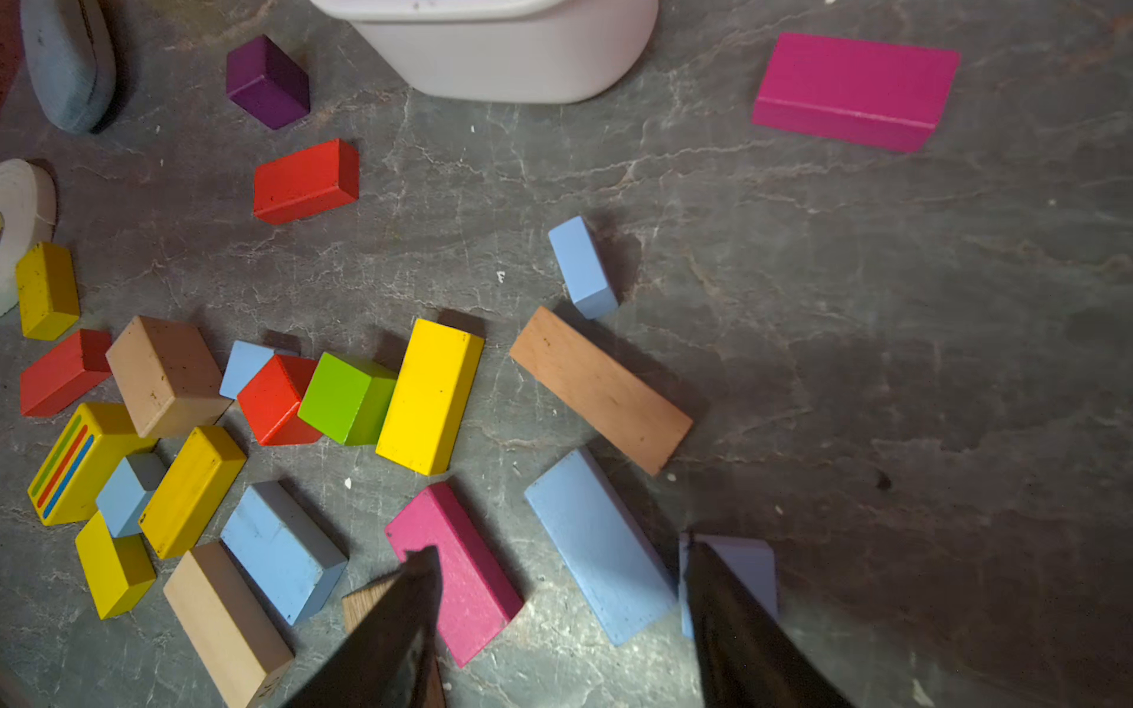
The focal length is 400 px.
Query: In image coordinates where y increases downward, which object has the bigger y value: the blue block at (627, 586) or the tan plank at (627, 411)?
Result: the blue block
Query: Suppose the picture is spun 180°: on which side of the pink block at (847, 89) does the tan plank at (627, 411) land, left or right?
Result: right
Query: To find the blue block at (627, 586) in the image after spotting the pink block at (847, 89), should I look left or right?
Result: left
